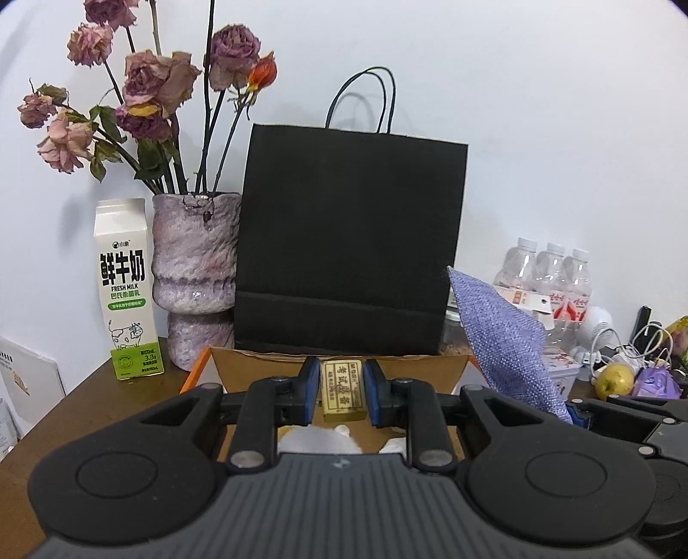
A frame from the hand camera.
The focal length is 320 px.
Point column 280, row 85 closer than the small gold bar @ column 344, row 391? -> No.
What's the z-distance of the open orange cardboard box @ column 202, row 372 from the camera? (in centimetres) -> 30.5cm.
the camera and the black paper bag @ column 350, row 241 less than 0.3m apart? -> No.
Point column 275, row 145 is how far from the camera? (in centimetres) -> 33.8cm.
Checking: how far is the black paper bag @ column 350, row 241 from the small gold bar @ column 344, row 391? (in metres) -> 0.254m.
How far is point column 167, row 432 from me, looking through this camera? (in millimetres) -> 62mm.
